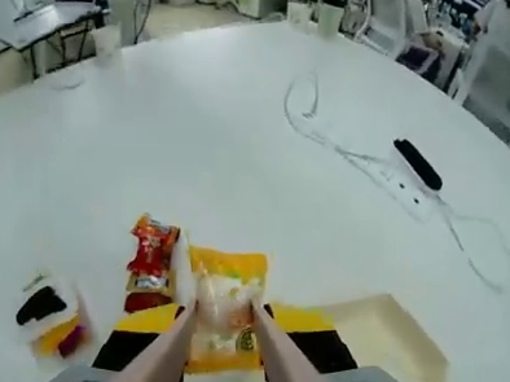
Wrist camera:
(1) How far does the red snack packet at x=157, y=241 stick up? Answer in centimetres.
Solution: It's 5.0 centimeters tall.
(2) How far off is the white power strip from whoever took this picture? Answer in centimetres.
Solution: Close to 35.2 centimeters.
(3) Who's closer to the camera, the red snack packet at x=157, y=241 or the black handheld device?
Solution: The red snack packet, it seems.
